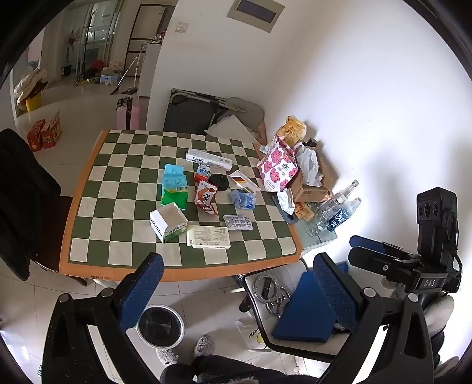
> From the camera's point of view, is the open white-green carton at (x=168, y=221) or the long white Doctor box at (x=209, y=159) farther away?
The long white Doctor box.
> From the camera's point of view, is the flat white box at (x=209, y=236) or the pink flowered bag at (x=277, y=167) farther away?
The pink flowered bag.
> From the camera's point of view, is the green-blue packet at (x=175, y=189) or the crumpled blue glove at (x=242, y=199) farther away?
The crumpled blue glove.
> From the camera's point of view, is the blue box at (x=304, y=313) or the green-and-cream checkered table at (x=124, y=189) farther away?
The blue box.
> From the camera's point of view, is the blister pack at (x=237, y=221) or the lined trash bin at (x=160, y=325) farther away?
The lined trash bin.
